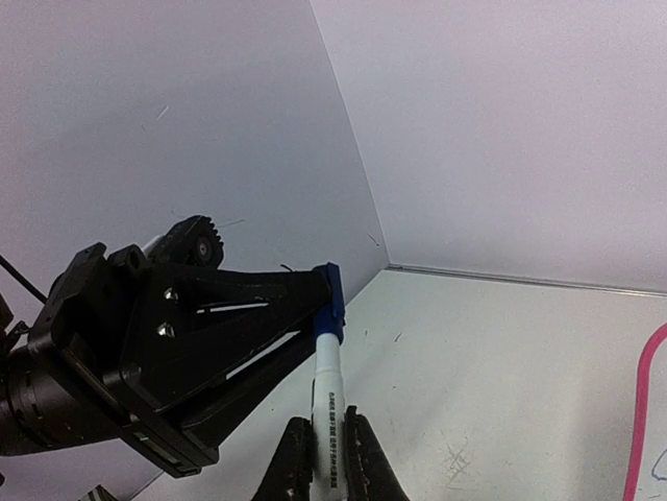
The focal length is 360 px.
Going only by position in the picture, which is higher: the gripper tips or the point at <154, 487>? the gripper tips
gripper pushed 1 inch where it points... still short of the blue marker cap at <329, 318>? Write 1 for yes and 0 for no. 1
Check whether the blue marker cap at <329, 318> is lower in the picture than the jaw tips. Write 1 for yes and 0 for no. 0
